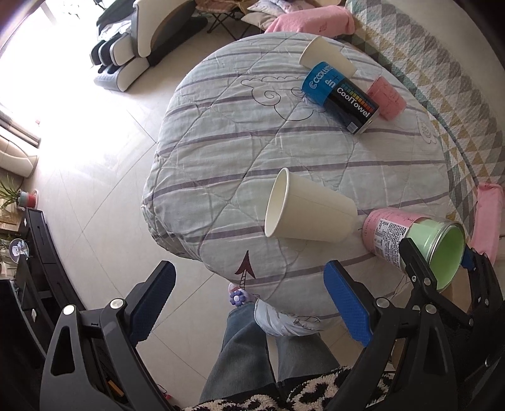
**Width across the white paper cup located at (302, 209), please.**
Roughly 5.6 cm.

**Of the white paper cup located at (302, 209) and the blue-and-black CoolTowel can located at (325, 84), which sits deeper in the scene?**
My answer is the blue-and-black CoolTowel can.

